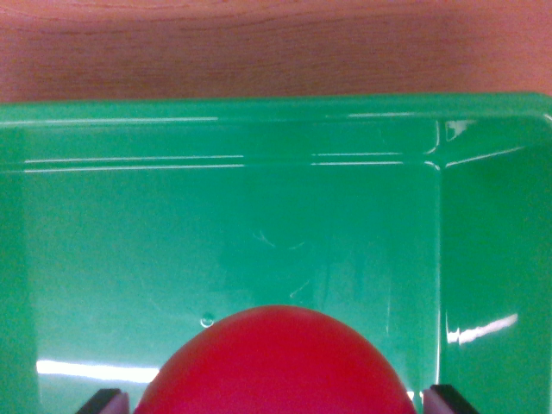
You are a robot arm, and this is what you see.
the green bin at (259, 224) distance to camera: 38.4 cm.
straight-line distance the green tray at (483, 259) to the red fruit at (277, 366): 24.7 cm.
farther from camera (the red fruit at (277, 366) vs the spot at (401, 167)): The spot at (401, 167).
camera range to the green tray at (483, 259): 33.0 cm.
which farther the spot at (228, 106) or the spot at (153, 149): The spot at (153, 149).
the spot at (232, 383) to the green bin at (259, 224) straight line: 27.0 cm.
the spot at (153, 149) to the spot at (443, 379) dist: 26.9 cm.
